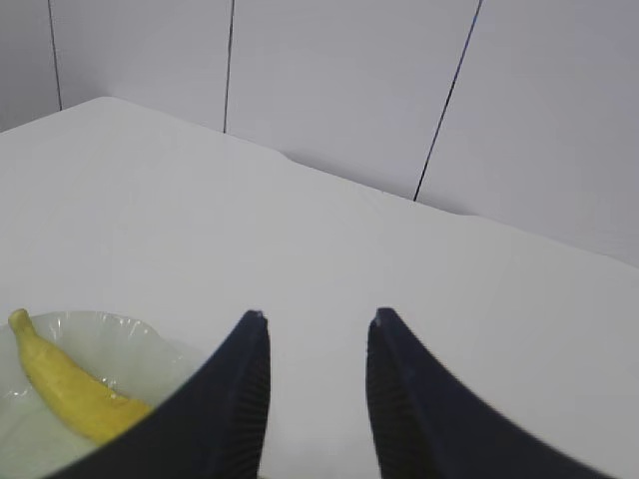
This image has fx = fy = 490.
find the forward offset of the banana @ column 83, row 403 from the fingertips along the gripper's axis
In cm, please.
around 22.3 cm
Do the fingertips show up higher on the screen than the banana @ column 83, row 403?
yes
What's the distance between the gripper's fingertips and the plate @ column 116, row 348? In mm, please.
around 416 mm
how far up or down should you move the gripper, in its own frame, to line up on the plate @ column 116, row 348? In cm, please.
23.6 cm down
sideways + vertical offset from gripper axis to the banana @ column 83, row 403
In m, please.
0.195 m to the left, 0.242 m down
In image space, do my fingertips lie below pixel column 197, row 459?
no
